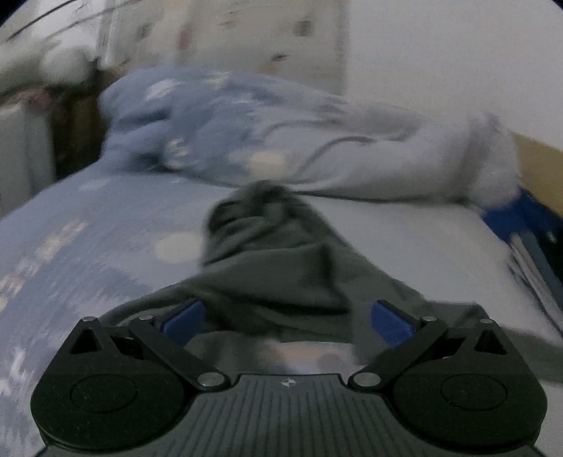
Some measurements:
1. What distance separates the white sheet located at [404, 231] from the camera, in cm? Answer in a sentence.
Its depth is about 50.8 centimeters.
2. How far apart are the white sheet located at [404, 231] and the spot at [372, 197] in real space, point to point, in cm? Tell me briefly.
Around 14.3 centimeters, point to point.
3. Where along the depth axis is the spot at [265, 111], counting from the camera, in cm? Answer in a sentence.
I'd say 64.7 centimeters.
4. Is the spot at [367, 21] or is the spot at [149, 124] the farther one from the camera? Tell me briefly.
The spot at [367, 21].
